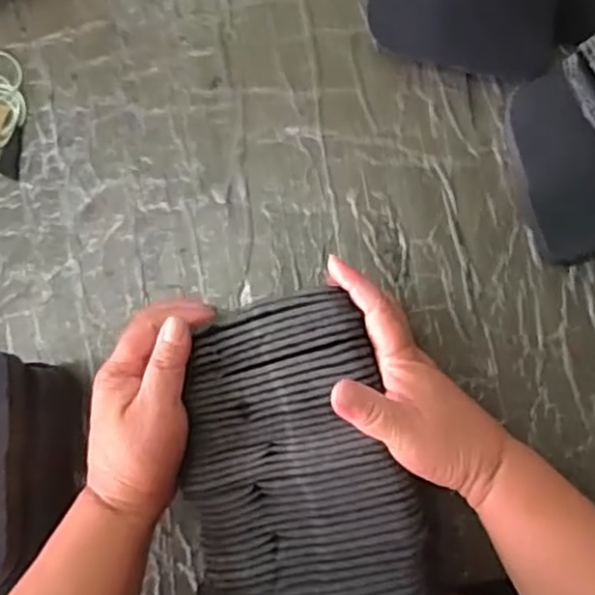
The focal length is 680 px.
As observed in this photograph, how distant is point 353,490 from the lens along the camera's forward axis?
1.302ft

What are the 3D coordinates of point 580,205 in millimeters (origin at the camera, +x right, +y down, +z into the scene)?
(210, -69, 477)

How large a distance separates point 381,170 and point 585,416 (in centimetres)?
23.4

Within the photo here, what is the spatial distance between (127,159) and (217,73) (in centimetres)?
9.7

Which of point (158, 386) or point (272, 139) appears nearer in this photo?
point (158, 386)

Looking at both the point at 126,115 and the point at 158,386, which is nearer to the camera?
the point at 158,386

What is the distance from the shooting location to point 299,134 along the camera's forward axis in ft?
1.690

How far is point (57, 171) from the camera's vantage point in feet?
1.744

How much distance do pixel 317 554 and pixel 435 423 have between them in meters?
0.101

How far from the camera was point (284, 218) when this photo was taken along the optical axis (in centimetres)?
51.3

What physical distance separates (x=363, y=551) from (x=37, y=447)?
21.6cm

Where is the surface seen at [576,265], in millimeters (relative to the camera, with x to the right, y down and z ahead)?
(208, -25, 485)

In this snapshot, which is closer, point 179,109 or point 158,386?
point 158,386

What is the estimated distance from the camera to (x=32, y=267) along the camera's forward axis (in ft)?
1.724

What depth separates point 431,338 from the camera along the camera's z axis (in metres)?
0.492

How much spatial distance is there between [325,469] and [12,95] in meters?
0.373

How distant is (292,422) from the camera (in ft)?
1.346

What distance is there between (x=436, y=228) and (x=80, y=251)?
0.875 ft

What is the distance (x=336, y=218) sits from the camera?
0.509 meters

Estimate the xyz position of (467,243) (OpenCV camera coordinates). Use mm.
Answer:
(130, -42, 497)

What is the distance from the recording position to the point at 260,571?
16.42 inches
